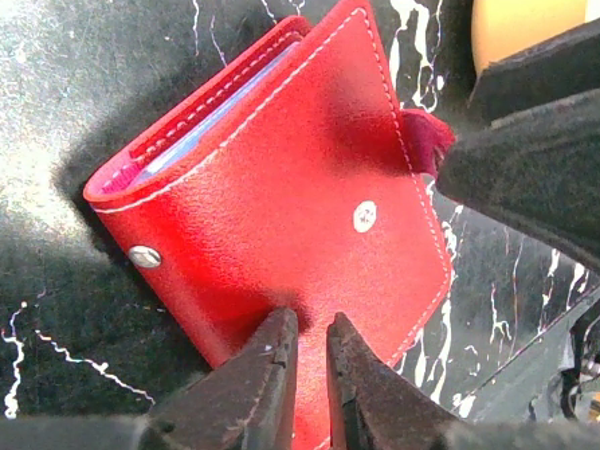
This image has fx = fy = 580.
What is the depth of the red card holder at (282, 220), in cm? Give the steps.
Actual size ≈ 8.3 cm
Edge pixels: (186, 329), (442, 125)
Apparent size = √((442 − 186)² + (329 − 125)²) = 327 px
Distance = focal length × actual size / apparent size = 580 × 8.3 / 327 = 14.7 cm
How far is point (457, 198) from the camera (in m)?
0.12
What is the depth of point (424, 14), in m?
0.18
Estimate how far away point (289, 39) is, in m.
0.14
